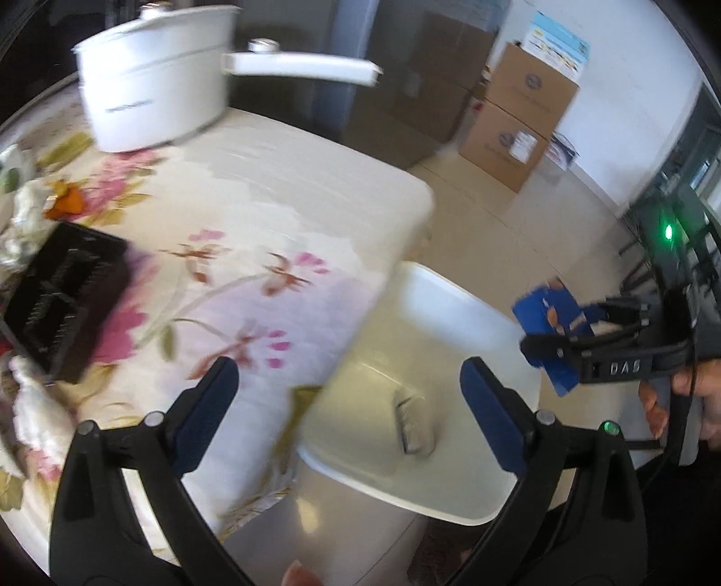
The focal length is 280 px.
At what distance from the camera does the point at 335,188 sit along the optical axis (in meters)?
0.26

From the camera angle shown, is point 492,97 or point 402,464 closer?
point 402,464

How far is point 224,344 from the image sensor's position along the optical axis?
156 mm

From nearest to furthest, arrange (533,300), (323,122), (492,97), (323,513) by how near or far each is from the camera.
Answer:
1. (533,300)
2. (323,513)
3. (323,122)
4. (492,97)

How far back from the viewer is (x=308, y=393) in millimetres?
152

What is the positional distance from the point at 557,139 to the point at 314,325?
7.952 ft

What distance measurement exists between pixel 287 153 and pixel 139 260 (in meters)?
0.20

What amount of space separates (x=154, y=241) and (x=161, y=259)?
0.02 m

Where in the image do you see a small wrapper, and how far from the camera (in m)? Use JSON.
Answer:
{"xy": [412, 419], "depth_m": 0.428}

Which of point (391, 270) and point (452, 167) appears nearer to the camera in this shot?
point (391, 270)

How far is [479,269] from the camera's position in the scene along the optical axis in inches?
26.98

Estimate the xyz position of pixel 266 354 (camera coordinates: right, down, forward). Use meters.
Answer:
(-0.050, 0.042, 0.158)

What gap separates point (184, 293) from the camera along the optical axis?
16.8 cm

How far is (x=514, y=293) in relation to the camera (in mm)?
671

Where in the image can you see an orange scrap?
(68,203)

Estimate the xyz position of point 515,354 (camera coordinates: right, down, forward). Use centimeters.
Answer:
(19.5, 8.2, 27.5)

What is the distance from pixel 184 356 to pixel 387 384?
373 mm

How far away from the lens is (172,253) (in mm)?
184

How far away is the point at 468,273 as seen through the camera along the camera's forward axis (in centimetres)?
66.5
